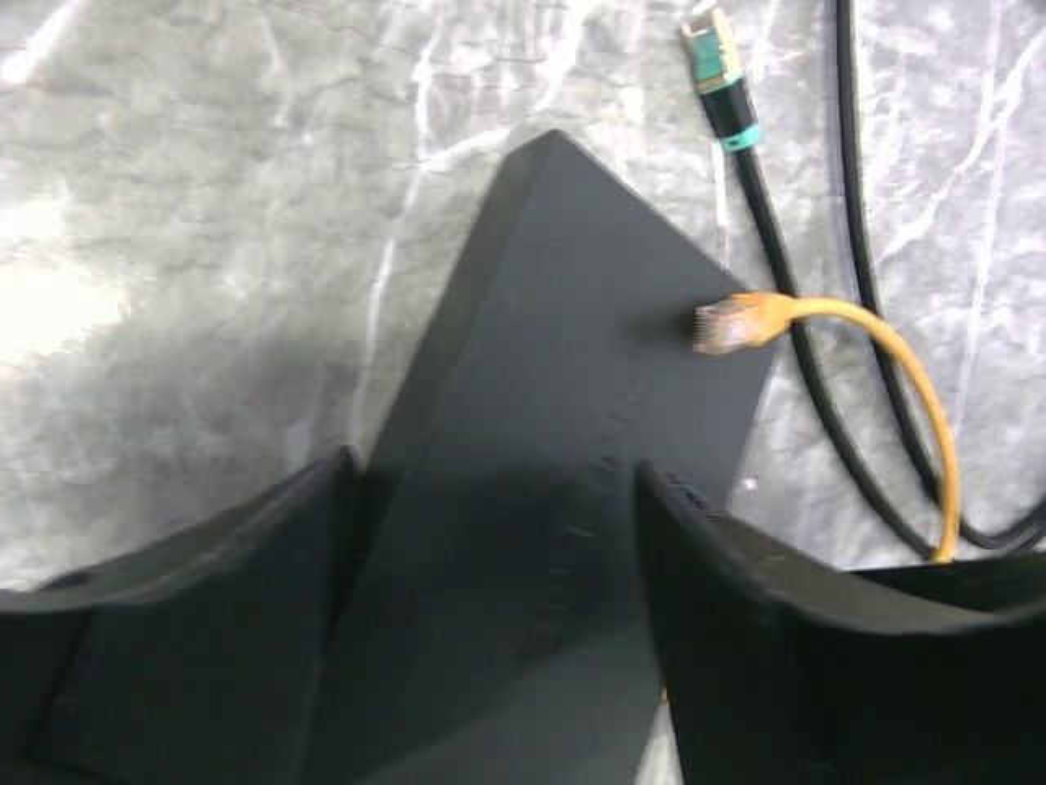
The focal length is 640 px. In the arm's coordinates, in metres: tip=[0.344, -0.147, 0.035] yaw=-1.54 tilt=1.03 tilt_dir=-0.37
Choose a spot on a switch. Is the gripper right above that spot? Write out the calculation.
Switch: at (572, 327)
Where the gripper would land: (495, 472)
Error right in the image ≈ 0.018 m
Error up in the image ≈ 0.035 m
Image right, in the arm's axes = (cos(yaw), sin(yaw)) = (cos(-1.54), sin(-1.54)) = (0.031, -1.000)
Image up, in the arm's axes = (-sin(yaw), cos(yaw)) = (1.000, 0.031)
Move = error right × image right + error up × image up = 0.018 × (0.031, -1.000) + 0.035 × (1.000, 0.031) = (0.036, -0.017) m
Goal = tip + move = (0.344, -0.147) + (0.036, -0.017) = (0.380, -0.164) m
Length of the move = √(0.036² + (-0.017)²) = 0.040 m
Lined up (within 0.02 m)? 0.040 ≥ 0.02, so no
